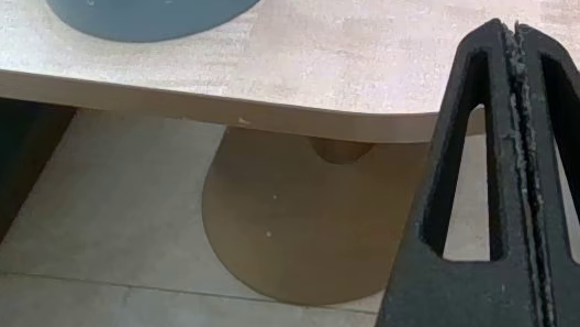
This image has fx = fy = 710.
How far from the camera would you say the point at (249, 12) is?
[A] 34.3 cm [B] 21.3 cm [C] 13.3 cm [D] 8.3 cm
A
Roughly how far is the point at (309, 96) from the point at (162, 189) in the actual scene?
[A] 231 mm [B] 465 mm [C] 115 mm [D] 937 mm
D
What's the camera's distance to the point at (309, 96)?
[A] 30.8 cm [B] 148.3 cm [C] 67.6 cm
A
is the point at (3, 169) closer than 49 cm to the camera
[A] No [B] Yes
A
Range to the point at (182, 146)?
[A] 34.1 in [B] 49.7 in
B
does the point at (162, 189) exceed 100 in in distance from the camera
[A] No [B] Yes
A
